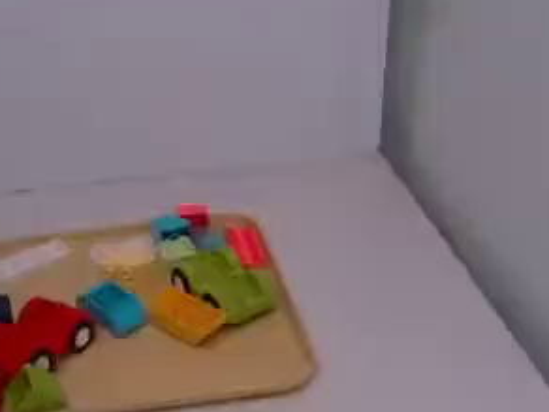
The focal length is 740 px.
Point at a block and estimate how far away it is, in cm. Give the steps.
Position in the image: (36, 392)
Endpoints: (5, 392), (61, 387)
Span in pixels = √((61 - 5)² + (392 - 387)²) = 56 px
Physical span ≈ 4.4 cm
Depth = focal length × physical span / span in pixels = 740 × 4.4 / 56 = 58.1 cm
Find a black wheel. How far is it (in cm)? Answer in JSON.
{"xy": [81, 339], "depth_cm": 61.6}
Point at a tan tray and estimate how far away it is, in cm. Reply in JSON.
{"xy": [149, 371], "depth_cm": 59.3}
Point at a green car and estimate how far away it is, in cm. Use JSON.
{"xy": [211, 277], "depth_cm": 65.4}
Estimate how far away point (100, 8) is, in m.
0.776
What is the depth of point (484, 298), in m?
0.653
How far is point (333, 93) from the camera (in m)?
0.852
